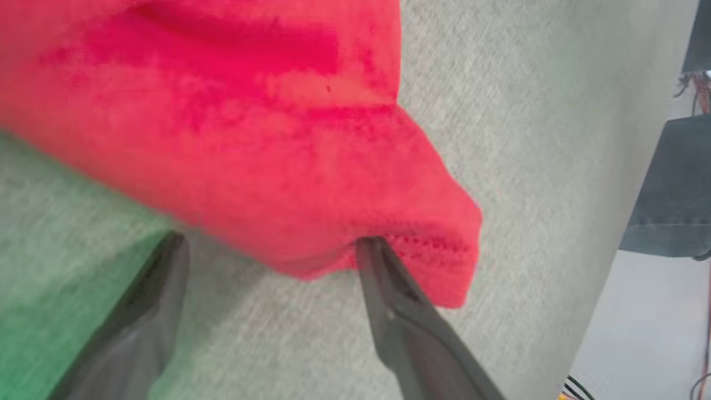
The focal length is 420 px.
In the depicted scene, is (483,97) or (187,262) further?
(483,97)

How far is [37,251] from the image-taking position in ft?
0.280

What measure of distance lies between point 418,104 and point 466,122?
28 mm

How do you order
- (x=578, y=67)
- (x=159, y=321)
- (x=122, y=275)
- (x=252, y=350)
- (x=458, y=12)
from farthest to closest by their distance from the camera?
(x=578, y=67)
(x=458, y=12)
(x=252, y=350)
(x=122, y=275)
(x=159, y=321)

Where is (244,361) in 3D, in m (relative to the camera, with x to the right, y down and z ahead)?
(-0.032, 0.046, 0.121)

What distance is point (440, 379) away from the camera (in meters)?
0.072

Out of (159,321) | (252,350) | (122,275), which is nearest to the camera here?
(159,321)

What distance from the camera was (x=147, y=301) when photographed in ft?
0.245

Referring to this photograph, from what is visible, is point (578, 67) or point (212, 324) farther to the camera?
point (578, 67)

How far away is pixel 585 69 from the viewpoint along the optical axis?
0.233 m

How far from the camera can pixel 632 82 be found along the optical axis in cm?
27.3

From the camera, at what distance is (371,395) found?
155 millimetres

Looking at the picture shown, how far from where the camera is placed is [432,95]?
0.164m

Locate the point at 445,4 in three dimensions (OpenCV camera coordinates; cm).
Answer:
(3.3, -7.4, 16.3)

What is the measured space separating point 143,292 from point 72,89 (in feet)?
0.131

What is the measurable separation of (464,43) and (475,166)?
0.049 m

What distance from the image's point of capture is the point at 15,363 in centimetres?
8.4

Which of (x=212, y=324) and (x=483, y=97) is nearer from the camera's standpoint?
(x=212, y=324)

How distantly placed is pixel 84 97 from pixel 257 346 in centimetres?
8.4

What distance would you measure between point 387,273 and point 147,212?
0.195ft

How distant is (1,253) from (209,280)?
0.049 m

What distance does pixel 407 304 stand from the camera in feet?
0.278

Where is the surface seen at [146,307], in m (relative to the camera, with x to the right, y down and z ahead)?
(-0.038, 0.020, 0.073)
